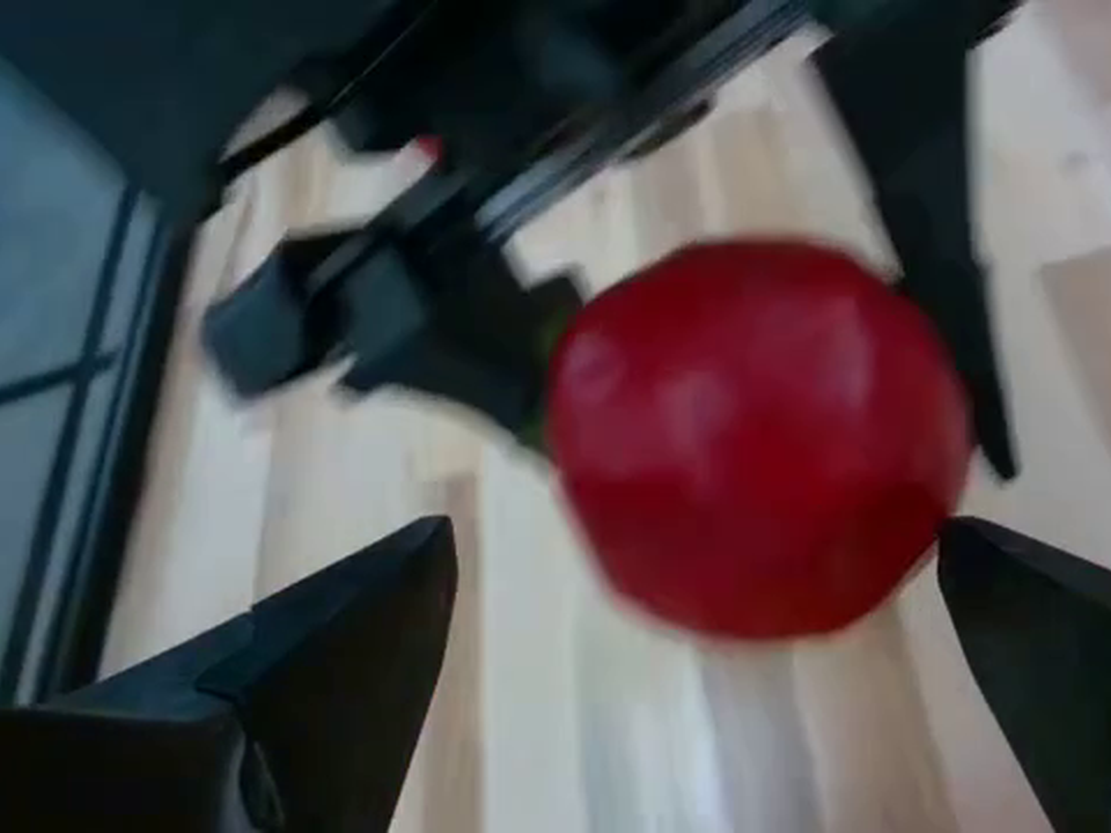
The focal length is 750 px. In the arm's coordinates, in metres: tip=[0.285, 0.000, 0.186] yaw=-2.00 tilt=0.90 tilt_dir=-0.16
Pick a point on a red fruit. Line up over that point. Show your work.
Red fruit: at (758, 408)
Going straight down, the gripper lands at: (728, 593)
Offset right in the image ≈ 0.011 m
Offset up in the image ≈ 0.018 m
Image right, in the arm's axes = (cos(yaw), sin(yaw)) = (cos(-2.00), sin(-2.00)) = (-0.416, -0.909)
Image up, in the arm's axes = (-sin(yaw), cos(yaw)) = (0.909, -0.416)
Move = offset right * image right + offset up * image up = 0.011 * (-0.416, -0.909) + 0.018 * (0.909, -0.416) = (0.012, -0.017) m
Goal = tip + move = (0.285, 0.000) + (0.012, -0.017) = (0.297, -0.017) m
Length of the move = sqrt(0.012^2 + (-0.017)^2) = 0.021 m
Lined up before moving (within 0.02 m)? 0.021 >= 0.02, so no
